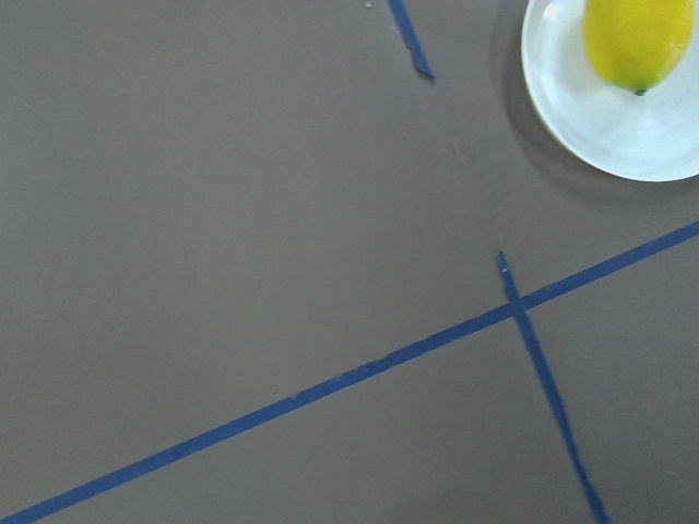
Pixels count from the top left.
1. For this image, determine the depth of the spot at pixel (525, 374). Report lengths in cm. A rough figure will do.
35 centimeters
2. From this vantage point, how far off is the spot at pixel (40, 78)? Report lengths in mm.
333 millimeters
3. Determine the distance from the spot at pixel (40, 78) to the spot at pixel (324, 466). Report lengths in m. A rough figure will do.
0.32 meters
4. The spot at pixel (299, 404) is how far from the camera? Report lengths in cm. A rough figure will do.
34 centimeters
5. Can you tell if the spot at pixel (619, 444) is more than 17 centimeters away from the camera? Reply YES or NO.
YES
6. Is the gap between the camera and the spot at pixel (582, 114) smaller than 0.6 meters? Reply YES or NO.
YES
